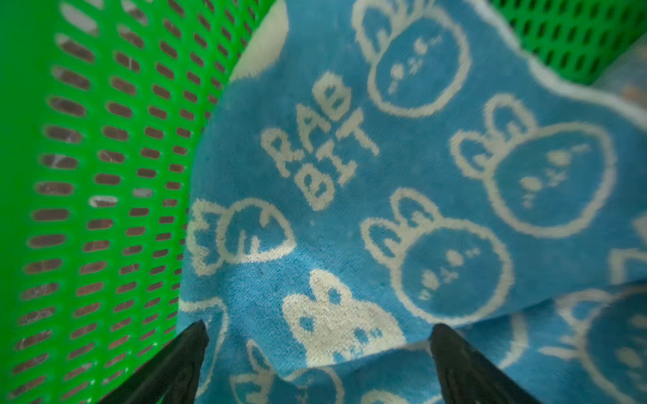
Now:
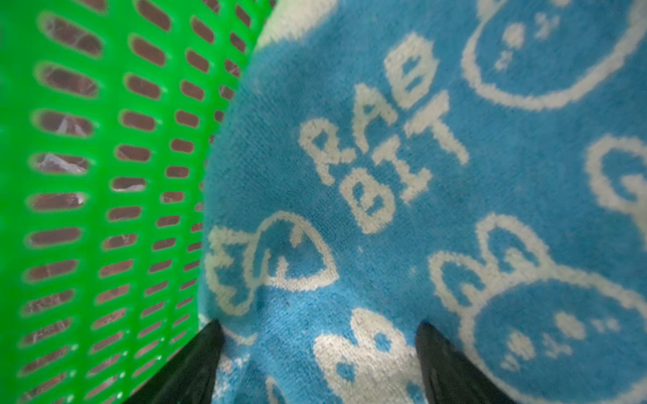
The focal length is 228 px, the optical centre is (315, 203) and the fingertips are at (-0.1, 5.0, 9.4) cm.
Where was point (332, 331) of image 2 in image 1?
[295, 291]
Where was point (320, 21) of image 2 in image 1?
[269, 66]
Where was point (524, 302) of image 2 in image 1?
[428, 248]
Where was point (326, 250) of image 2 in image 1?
[287, 225]
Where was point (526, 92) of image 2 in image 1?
[409, 105]
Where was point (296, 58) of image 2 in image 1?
[254, 88]
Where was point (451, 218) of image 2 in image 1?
[373, 194]
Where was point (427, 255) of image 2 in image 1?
[359, 222]
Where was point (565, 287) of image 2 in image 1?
[450, 231]
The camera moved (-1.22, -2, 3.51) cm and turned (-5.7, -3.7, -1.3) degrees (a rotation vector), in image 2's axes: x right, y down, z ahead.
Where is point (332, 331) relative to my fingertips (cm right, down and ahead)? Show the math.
Same point in image 1: (295, 291)
Lens distortion: small
With the camera's turn undone = (295, 291) rotated by (5.7, 3.7, 1.3) degrees = (309, 265)
Disparity in y = 265 - 331 = -66 px
Pixels from centre = 265 - 203 = 62 px
Depth = (focal length · move down - pixels from centre · move ahead) / disparity = (228 · (-2) - 62 · 3.51) / (-66) = (-456 - 217.62) / (-66) = -673.62 / (-66) = 10.2 cm
Right of the camera ≈ 0.8 cm
Down from the camera ≈ 5.4 cm
Offset = (right, down, depth) - fingertips = (0.8, 5.4, 10.2) - (-0.1, 5.0, 9.4) = (0.9, 0.4, 0.8) cm
Between the fingers? maybe
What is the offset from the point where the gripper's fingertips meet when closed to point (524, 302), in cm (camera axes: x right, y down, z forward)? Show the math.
Same point in image 1: (428, 248)
Lens distortion: small
With the camera's turn undone = (428, 248) rotated by (5.7, 3.7, 1.3) degrees = (444, 229)
Disparity in x = 444 - 524 = -80 px
Pixels from centre = 444 - 315 = 129 px
Depth = (focal length · move right - pixels from centre · move ahead) / disparity = (228 · (-1.22) - 129 · 3.51) / (-80) = (-278.16 - 452.79) / (-80) = -730.95 / (-80) = 9.1 cm
Right of the camera ≈ 8.4 cm
Down from the camera ≈ 3.7 cm
Offset = (right, down, depth) - fingertips = (8.4, 3.7, 9.1) - (-0.1, 5.0, 9.4) = (8.5, -1.3, -0.3) cm
Between the fingers? no
